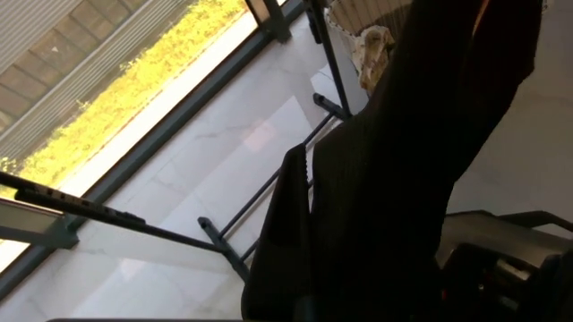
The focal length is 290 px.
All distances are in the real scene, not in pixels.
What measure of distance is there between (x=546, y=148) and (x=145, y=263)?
1162 mm

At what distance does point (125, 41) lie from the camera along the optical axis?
2221 mm

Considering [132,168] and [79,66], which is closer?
[132,168]

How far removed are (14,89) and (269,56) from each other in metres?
2.052

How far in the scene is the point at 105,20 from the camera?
6.903ft

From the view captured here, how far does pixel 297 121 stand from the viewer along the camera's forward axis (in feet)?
3.107

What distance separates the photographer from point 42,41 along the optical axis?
6.513 feet

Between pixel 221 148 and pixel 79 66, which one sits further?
pixel 79 66

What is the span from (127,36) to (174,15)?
390 mm

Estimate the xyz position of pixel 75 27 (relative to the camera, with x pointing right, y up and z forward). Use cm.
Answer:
(-147.5, 94.4, 203.9)

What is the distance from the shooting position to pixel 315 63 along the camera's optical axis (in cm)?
101.9

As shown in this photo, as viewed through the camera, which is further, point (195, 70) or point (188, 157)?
point (195, 70)

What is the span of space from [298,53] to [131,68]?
1804 mm

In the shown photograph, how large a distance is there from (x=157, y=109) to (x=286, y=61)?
1.754 meters

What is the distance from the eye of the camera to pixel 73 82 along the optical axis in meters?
2.173

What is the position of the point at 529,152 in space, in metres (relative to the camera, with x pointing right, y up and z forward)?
(0.660, 0.023, 0.784)

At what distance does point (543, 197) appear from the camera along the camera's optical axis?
745mm

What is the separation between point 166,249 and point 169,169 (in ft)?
0.901

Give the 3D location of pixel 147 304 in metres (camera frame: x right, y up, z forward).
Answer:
(-0.380, -0.396, 0.799)

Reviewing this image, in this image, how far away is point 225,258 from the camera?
818 millimetres

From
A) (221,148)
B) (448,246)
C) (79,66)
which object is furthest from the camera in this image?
(79,66)

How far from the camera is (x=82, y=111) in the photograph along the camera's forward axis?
226.6cm

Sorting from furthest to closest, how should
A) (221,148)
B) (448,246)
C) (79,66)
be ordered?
(79,66) > (221,148) > (448,246)
